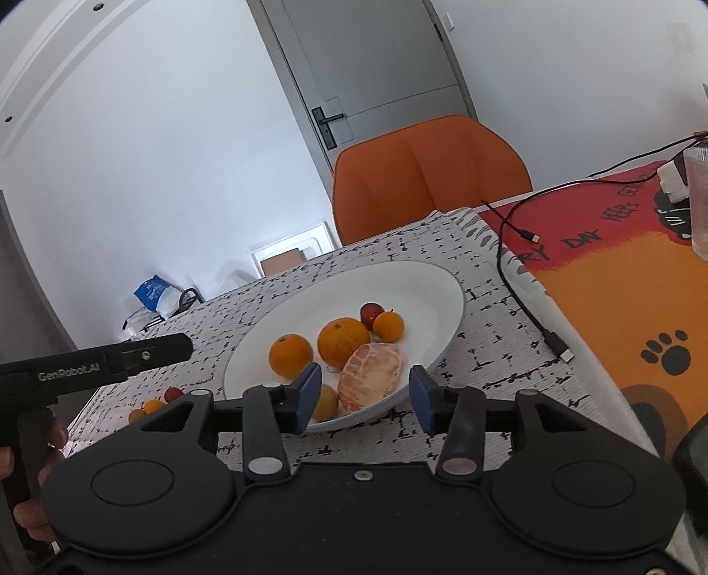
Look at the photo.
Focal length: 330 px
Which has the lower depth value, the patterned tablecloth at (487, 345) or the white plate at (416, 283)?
patterned tablecloth
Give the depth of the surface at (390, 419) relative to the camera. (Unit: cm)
20.4
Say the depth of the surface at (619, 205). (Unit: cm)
33.5
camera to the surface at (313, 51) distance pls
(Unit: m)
1.323
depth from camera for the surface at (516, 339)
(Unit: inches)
8.6
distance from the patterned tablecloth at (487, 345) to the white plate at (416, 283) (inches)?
3.5
